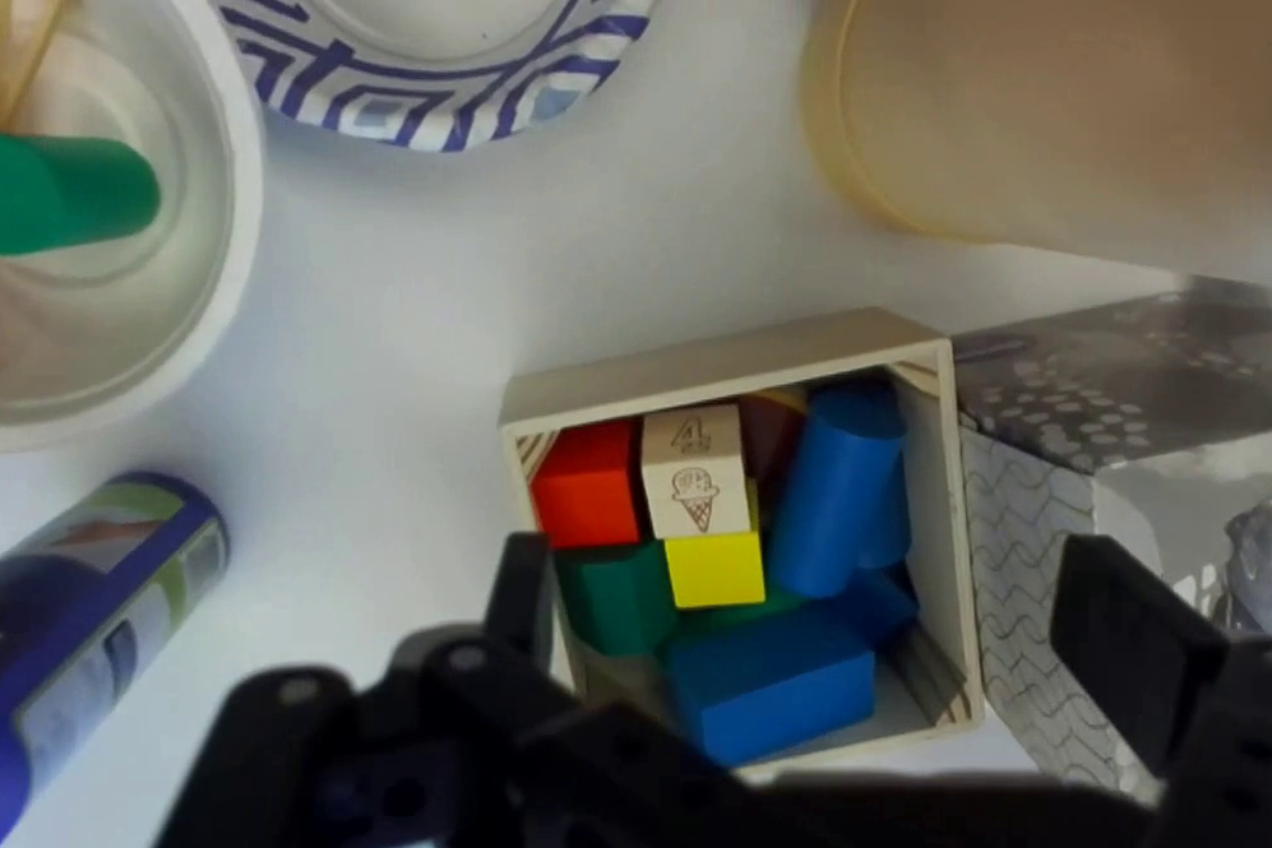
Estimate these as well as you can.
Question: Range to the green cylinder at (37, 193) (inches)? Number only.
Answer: 9.1

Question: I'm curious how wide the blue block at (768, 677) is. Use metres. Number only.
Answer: 0.041

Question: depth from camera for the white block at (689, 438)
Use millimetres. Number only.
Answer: 286

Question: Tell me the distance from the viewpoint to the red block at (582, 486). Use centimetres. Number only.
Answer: 28.1

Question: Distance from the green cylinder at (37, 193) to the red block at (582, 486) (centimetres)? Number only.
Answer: 16.0

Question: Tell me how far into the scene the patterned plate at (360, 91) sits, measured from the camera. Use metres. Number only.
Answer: 0.268

